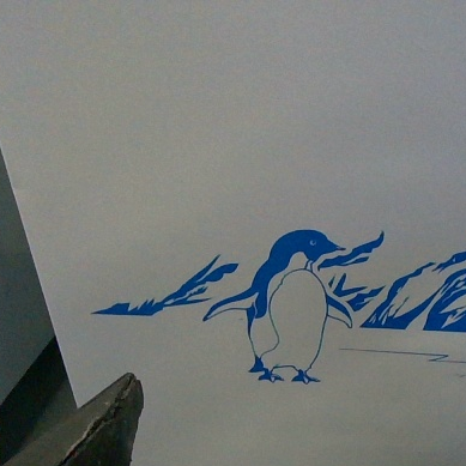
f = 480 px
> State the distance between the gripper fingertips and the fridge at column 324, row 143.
201 millimeters
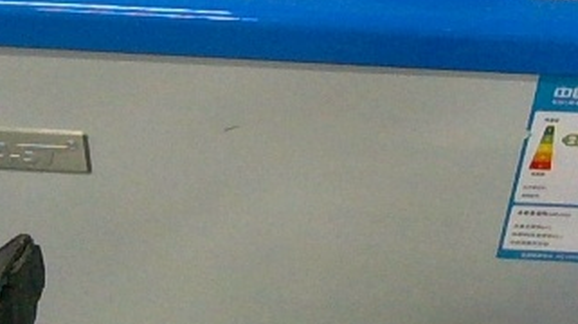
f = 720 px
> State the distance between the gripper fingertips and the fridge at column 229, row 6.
216 millimeters
